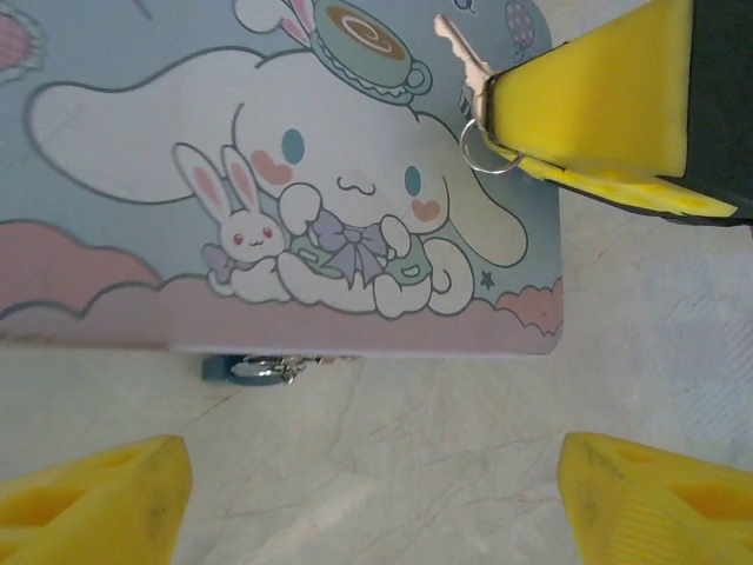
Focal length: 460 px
Move the end effector until it points at the tin at column 141, row 153 — how far in each direction, sideways and vertical?
(A) 4 cm to the left and 6 cm down
(B) 4 cm to the right and 6 cm up
(C) 4 cm to the right and 6 cm down
(D) 4 cm to the left and 6 cm up
=> (D) 4 cm to the left and 6 cm up
Along the gripper's pointing direction, would the tin at column 141, row 153 lie beyond a 4.2 cm advance?
(A) No
(B) Yes
=> (A) No
